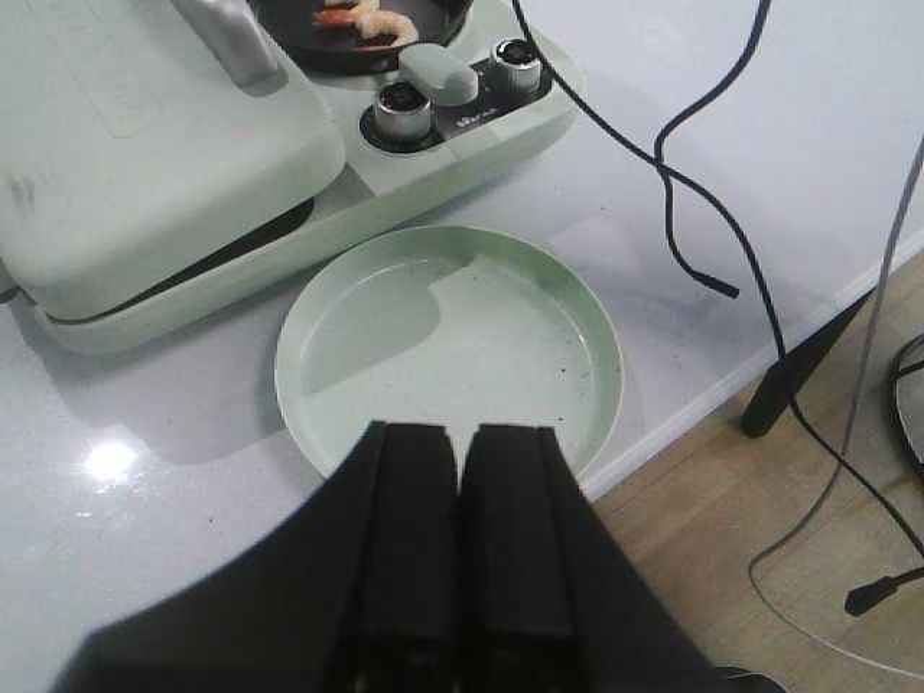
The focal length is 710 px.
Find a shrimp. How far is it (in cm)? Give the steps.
Location: (370, 28)
Edge pixels: (360, 33), (413, 24)
Size in the image = sqrt((413 - 360)^2 + (33 - 24)^2) = 54 px
True size: about 3.6 cm
Distance from the camera = focal length * true size / size in the image = 710 * 3.6 / 54 = 47.3 cm
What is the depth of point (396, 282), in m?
0.422
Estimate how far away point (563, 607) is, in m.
0.074
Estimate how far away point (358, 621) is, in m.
0.073
